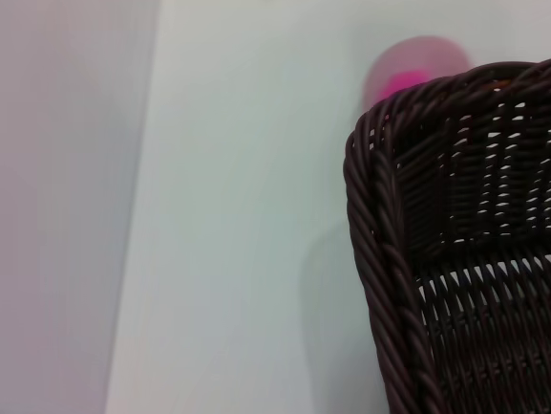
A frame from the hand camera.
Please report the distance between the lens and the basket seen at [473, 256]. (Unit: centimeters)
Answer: Depth: 36.8 centimeters.
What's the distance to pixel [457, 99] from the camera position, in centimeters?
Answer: That's 27.8 centimeters.
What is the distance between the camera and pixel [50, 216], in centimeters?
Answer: Pixel [50, 216] sits about 32.6 centimeters away.
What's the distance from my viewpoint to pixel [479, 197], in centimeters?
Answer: 33.5 centimeters, roughly.
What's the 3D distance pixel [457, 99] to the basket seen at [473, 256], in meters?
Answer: It comes to 0.128 meters.
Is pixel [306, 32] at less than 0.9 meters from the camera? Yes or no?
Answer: Yes
